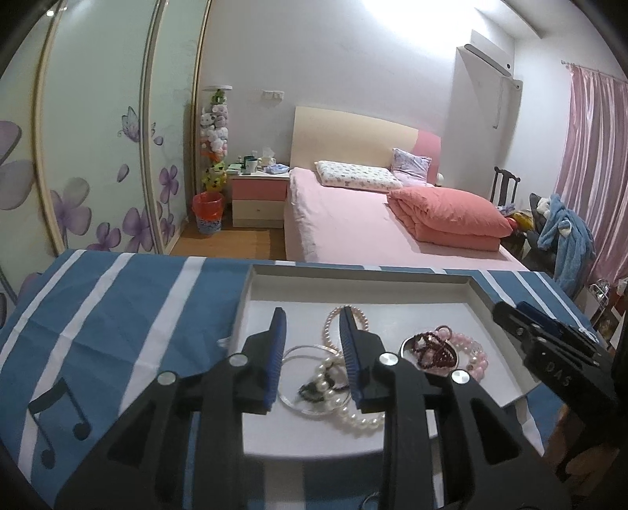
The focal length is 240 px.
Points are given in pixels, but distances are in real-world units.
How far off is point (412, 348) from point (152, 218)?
60.71 inches

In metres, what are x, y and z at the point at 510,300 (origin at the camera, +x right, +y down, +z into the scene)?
(0.364, 0.082, 0.328)

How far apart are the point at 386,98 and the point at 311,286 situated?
2.227 metres

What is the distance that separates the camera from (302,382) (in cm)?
19.2

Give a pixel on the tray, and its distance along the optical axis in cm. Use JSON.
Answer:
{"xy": [477, 292], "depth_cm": 29.9}

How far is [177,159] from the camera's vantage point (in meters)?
1.533

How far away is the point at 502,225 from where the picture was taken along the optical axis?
1104mm

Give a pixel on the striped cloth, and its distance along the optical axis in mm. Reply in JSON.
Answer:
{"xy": [118, 314], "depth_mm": 209}

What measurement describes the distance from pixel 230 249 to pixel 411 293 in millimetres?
1558

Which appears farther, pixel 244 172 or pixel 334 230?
pixel 244 172

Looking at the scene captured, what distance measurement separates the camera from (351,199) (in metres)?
1.545

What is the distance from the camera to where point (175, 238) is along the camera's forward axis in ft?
5.412

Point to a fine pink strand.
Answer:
(334, 326)

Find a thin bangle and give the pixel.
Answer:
(298, 353)

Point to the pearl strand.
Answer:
(353, 418)

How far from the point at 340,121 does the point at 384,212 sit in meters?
0.995

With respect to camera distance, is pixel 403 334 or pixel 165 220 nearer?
pixel 403 334

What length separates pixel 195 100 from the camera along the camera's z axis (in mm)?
1537

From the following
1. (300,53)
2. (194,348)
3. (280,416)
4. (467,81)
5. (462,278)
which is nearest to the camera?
(280,416)

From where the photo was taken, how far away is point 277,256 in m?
1.678

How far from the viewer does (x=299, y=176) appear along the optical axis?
1817 mm

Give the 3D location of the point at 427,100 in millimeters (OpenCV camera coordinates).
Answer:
(1129, -1540, 1822)
